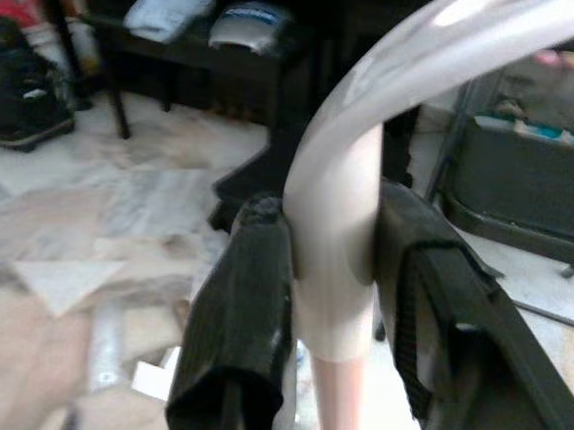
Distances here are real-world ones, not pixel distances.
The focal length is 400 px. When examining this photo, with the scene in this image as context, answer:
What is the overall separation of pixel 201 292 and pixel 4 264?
1149mm

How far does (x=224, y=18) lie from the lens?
1.019m

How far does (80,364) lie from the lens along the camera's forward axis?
2.681ft

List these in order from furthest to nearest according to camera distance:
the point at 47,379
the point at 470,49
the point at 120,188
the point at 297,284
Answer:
1. the point at 120,188
2. the point at 47,379
3. the point at 297,284
4. the point at 470,49

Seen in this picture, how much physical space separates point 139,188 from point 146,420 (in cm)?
68.7

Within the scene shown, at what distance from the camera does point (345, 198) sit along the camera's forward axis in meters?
0.075

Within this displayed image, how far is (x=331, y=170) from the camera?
0.232ft

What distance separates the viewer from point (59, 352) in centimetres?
83.1

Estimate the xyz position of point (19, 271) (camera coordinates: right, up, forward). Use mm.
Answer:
(-657, -138, 964)

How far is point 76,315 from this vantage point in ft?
2.915

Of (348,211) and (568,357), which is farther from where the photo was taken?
(568,357)

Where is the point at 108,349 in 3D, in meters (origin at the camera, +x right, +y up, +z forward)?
(-0.367, -0.277, 0.814)

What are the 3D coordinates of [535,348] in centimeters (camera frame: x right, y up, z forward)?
(3.9, -2.1, 6.3)

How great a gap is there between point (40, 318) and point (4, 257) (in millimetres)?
235

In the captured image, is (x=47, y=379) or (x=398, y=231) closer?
(x=398, y=231)

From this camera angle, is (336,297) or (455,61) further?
(336,297)

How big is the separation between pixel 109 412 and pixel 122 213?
1.809 ft

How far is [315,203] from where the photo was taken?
0.250 feet

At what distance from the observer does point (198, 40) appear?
100.2 centimetres

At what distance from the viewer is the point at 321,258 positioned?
3.34 inches

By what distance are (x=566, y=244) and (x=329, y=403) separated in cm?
61.2

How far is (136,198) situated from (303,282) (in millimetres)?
1183

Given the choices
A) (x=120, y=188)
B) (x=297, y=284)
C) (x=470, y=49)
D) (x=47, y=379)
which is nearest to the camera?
(x=470, y=49)
